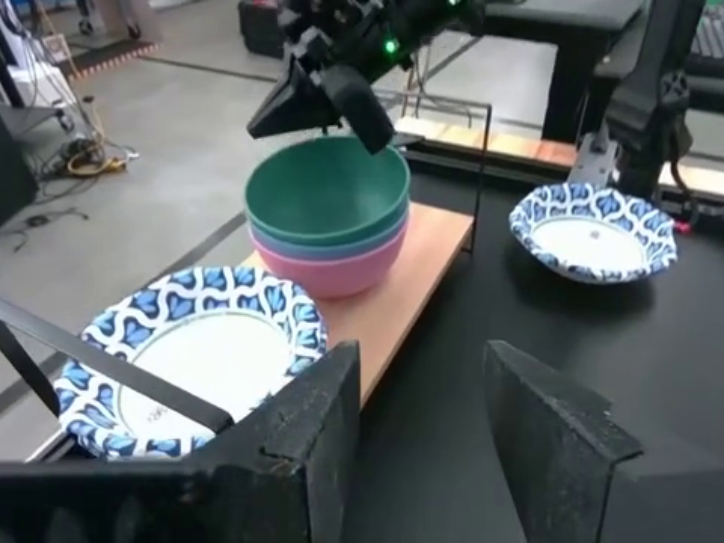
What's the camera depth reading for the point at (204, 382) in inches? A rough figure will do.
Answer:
around 16 inches
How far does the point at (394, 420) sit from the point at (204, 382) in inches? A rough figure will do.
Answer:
around 6 inches
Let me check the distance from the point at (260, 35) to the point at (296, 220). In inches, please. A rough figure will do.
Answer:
around 163 inches
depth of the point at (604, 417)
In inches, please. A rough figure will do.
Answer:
around 3 inches
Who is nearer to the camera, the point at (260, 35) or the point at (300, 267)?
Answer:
the point at (300, 267)
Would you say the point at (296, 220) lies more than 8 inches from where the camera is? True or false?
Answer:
true
